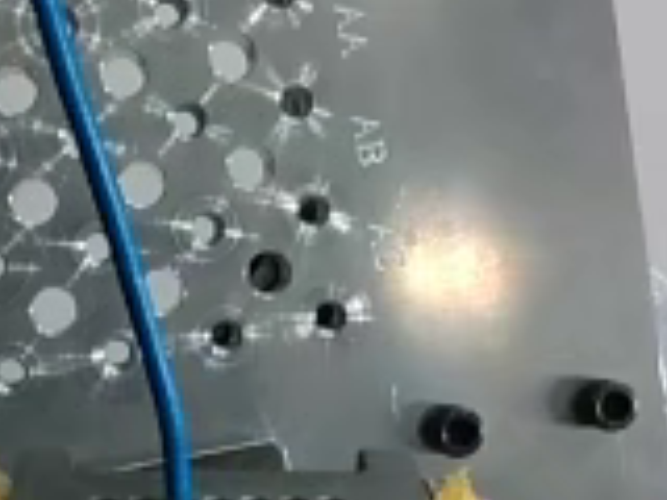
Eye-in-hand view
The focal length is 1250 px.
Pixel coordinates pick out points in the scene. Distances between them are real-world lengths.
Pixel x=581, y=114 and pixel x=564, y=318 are 3.8 cm apart.
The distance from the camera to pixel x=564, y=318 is 24.3 cm.
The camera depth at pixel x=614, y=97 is 24.5 cm.
